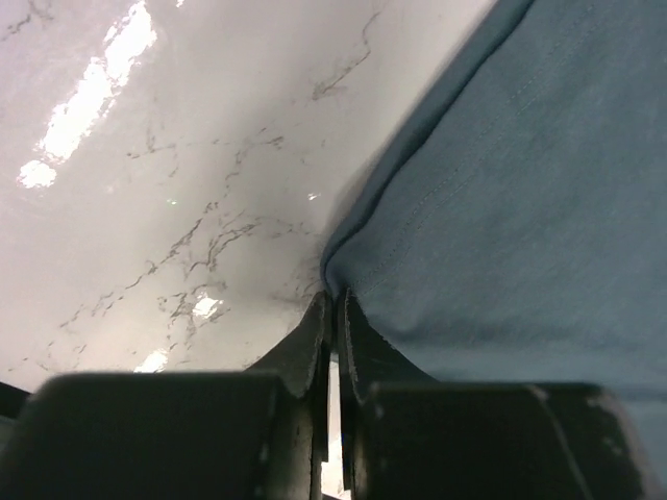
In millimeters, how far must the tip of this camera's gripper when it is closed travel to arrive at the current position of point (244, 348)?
38

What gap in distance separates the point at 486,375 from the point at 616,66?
0.431 feet

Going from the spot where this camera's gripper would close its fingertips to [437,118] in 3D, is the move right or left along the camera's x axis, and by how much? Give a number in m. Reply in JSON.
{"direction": "right", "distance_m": 0.033}

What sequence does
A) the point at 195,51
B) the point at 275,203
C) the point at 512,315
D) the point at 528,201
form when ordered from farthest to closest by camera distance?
1. the point at 512,315
2. the point at 528,201
3. the point at 275,203
4. the point at 195,51

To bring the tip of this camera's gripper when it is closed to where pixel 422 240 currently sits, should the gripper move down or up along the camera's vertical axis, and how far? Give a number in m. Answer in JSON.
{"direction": "up", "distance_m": 0.023}

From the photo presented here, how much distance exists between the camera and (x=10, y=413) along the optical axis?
141 millimetres

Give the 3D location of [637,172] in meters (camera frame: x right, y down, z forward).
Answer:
(0.118, -0.031, 0.160)

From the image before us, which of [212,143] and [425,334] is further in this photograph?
[425,334]

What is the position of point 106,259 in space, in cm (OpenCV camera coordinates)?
(-7.2, 0.3, 12.5)

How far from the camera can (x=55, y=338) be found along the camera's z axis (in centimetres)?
13.1

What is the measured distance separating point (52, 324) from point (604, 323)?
0.226 meters

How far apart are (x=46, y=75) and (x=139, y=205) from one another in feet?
0.127

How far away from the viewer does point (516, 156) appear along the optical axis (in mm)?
142

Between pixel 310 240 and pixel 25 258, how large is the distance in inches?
3.35

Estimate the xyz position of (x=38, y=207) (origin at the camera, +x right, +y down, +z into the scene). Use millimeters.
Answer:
(-85, -12, 113)

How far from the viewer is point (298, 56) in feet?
0.371

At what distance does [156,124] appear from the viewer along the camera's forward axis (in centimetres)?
11.2

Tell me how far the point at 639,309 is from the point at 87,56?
0.241 meters

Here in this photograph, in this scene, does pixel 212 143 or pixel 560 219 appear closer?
pixel 212 143

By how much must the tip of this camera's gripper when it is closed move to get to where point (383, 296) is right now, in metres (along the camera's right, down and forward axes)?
(0.018, -0.002, 0.004)

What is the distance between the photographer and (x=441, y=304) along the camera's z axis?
0.162 m

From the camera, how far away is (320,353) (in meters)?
0.093

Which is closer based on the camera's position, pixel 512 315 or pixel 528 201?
pixel 528 201

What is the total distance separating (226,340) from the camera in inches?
5.85

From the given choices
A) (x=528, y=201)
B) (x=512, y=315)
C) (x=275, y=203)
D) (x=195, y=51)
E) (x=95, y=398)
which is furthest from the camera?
(x=512, y=315)

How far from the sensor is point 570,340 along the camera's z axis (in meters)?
0.188
